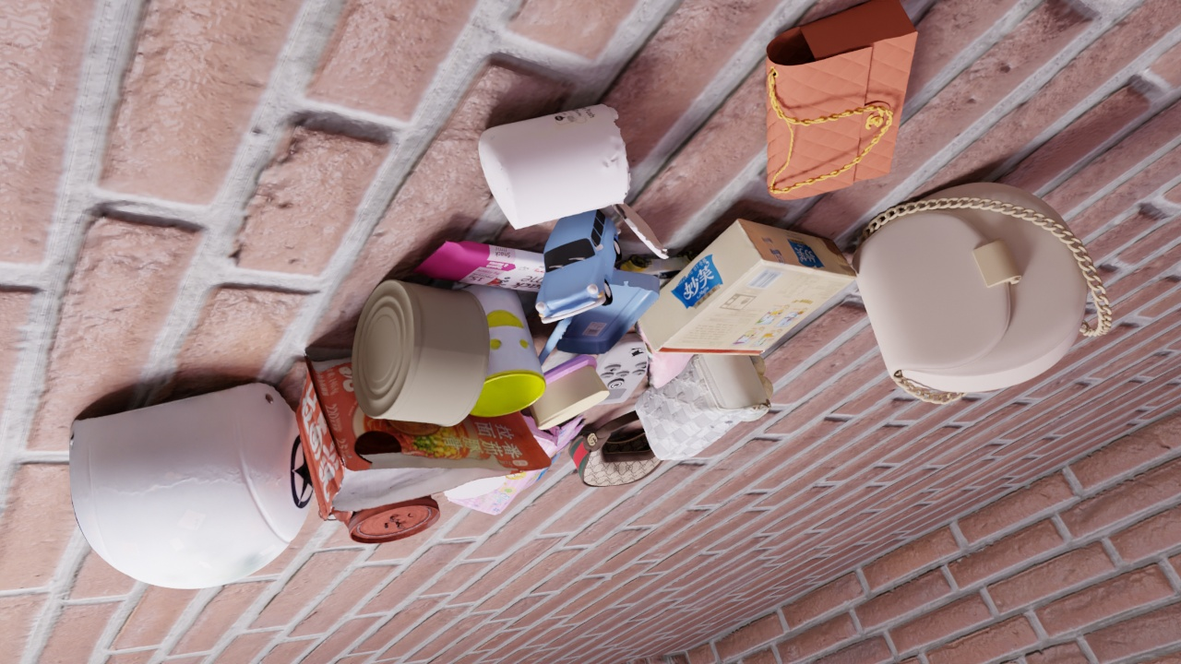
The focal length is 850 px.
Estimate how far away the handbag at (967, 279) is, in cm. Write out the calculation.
Edge pixels: (872, 327), (1087, 250)
Actual size: about 24.0 cm
Size in pixels = sqrt((1087 - 872)^2 + (327 - 250)^2) = 228 px
Distance from the camera = focal length * actual size / size in pixels = 850 * 24.0 / 228 = 89.5 cm
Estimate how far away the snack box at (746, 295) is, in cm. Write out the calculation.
Edge pixels: (653, 352), (804, 233)
Actual size: about 20.2 cm
Size in pixels = sqrt((804 - 653)^2 + (352 - 233)^2) = 192 px
Distance from the camera = focal length * actual size / size in pixels = 850 * 20.2 / 192 = 89.4 cm
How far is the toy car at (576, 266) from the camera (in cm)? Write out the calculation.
Edge pixels: (586, 211), (570, 317)
Actual size: about 9.1 cm
Size in pixels = sqrt((586 - 570)^2 + (317 - 211)^2) = 107 px
Distance from the camera = focal length * actual size / size in pixels = 850 * 9.1 / 107 = 72.3 cm
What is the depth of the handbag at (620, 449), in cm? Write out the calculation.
Edge pixels: (577, 473), (648, 441)
Actual size: about 11.1 cm
Size in pixels = sqrt((648 - 577)^2 + (473 - 441)^2) = 78 px
Distance from the camera = focal length * actual size / size in pixels = 850 * 11.1 / 78 = 121.0 cm
